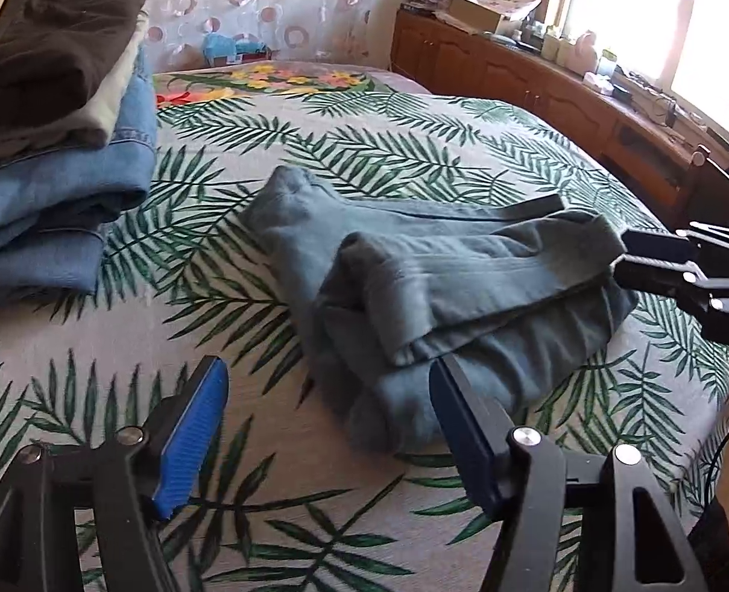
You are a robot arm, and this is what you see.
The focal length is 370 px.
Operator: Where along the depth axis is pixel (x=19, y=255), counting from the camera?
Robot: The depth is 11.5 cm.
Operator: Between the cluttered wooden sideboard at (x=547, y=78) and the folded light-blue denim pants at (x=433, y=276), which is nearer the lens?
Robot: Closer: the folded light-blue denim pants
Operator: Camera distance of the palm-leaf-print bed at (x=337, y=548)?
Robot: It's 10.8 cm away.
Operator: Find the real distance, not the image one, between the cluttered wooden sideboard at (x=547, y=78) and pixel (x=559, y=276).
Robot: About 145.0 cm, straight-line.
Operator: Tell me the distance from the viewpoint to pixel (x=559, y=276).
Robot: The depth is 17.7 cm.
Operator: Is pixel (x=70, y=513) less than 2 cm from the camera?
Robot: No.
